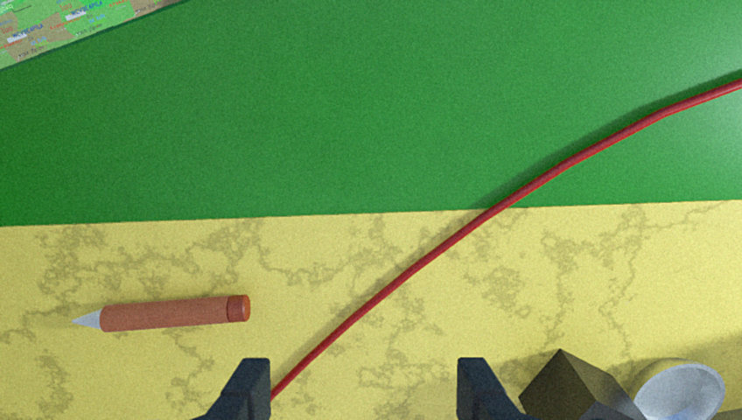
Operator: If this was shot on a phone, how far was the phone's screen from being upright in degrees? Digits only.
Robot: 70
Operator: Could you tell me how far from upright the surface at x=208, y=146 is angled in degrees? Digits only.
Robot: 90
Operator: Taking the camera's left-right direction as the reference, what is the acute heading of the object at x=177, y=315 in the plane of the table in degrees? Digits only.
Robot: 4
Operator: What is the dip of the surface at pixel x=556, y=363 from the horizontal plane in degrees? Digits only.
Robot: 90
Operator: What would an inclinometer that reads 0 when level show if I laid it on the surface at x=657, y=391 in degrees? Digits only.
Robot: 0
